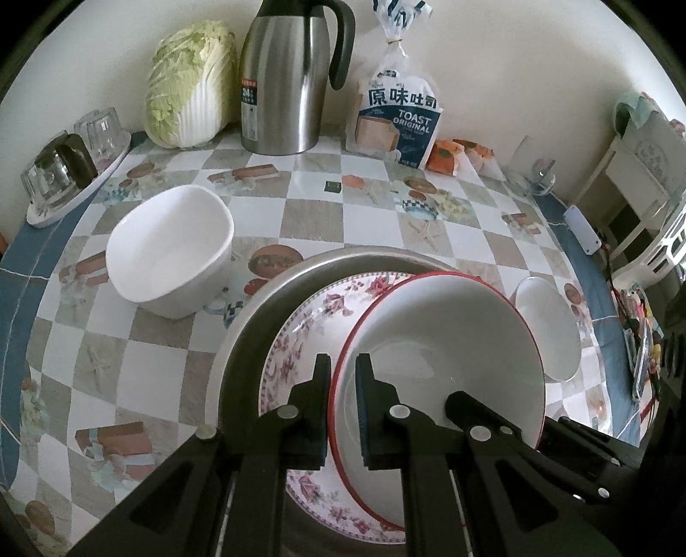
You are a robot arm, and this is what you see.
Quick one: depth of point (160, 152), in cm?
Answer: Around 31.4cm
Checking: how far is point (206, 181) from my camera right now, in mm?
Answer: Around 290mm
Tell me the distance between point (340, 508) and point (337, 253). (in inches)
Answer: Around 6.5in
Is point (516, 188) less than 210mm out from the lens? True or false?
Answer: False
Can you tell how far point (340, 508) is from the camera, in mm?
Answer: Around 110mm
